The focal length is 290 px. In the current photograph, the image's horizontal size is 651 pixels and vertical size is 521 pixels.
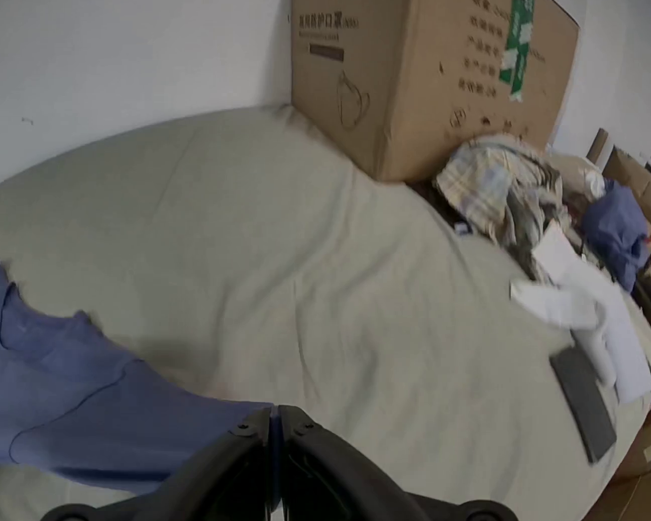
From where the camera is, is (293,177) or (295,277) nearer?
(295,277)

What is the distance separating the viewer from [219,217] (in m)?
0.393

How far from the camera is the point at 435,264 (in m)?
0.367

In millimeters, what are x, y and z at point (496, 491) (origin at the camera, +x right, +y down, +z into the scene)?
(166, 198, 173)

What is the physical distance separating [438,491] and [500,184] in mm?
429

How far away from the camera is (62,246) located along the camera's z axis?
323 mm

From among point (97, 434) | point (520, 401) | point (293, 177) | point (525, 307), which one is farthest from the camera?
point (293, 177)

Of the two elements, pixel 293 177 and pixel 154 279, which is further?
pixel 293 177

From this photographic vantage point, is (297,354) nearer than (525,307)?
Yes

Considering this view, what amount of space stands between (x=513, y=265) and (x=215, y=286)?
42.9cm

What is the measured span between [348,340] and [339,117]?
51.6 centimetres

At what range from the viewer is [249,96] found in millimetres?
840

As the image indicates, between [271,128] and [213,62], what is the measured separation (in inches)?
13.75

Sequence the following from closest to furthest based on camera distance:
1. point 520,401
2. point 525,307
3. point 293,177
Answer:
point 520,401 → point 525,307 → point 293,177

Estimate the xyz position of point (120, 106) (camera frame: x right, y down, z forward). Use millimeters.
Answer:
(-623, -515, 666)

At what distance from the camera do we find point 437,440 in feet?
0.684

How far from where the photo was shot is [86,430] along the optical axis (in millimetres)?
152

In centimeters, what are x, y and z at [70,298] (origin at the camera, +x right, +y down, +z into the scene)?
(-31.9, 4.2, 25.9)

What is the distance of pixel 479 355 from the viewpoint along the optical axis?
0.275 metres

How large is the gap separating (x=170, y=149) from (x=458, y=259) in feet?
2.083

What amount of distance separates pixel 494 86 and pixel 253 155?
50.0 cm

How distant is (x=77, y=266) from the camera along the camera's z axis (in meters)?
0.298

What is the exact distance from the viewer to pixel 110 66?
22.28 inches
